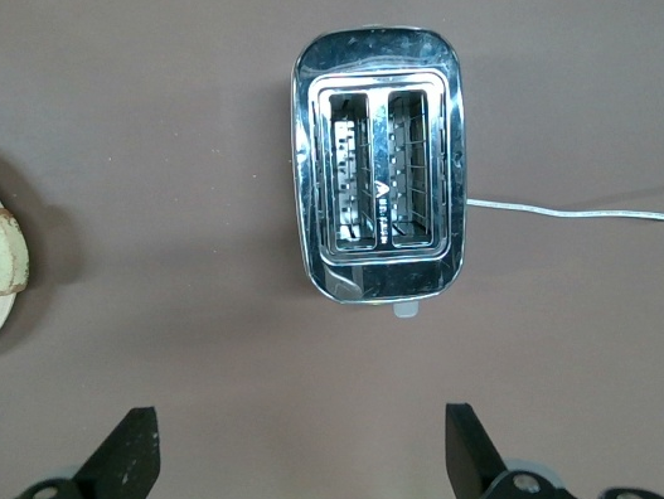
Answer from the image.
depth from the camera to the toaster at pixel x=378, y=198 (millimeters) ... 435
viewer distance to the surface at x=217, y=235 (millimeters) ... 624
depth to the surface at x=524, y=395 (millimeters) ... 670
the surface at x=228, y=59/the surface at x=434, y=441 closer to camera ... surface at x=228, y=59
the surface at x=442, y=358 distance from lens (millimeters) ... 658
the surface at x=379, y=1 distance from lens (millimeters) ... 574
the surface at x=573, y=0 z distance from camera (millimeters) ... 577
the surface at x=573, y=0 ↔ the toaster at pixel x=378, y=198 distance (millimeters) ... 387
